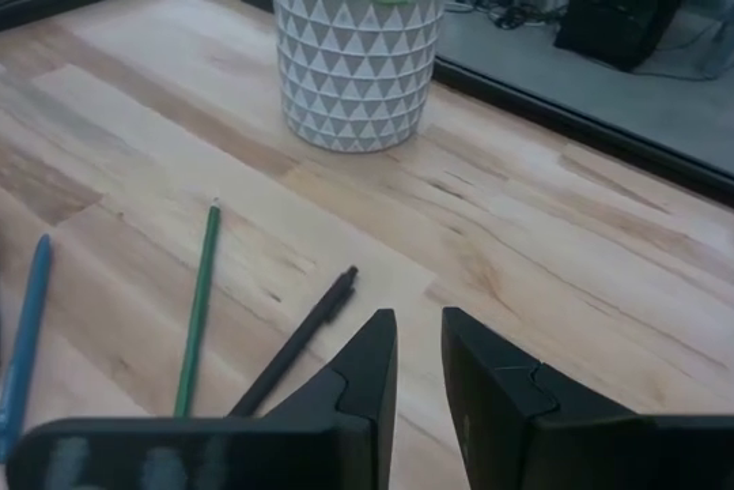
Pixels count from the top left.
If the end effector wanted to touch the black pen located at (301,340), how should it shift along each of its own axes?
5.5 cm to the left, 8.7 cm down and 12.6 cm forward

